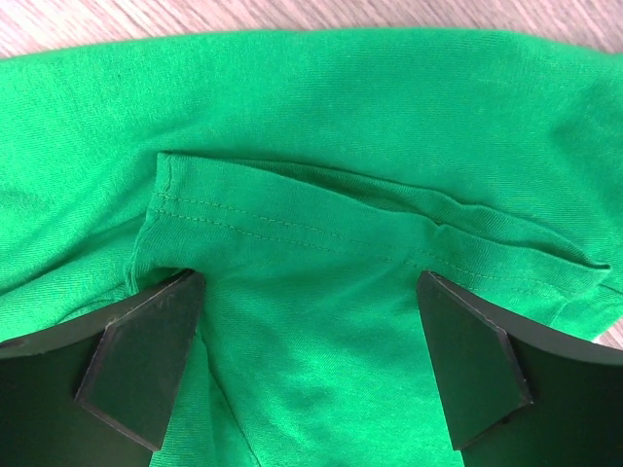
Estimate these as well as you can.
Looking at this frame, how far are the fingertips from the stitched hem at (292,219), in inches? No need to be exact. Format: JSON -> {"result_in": 1}
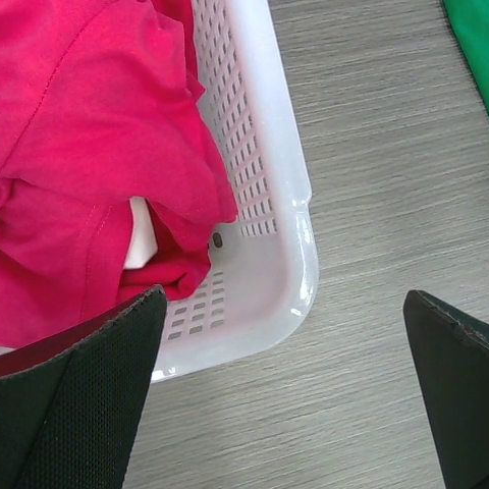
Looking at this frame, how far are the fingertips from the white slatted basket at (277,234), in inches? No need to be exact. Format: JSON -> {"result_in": 2}
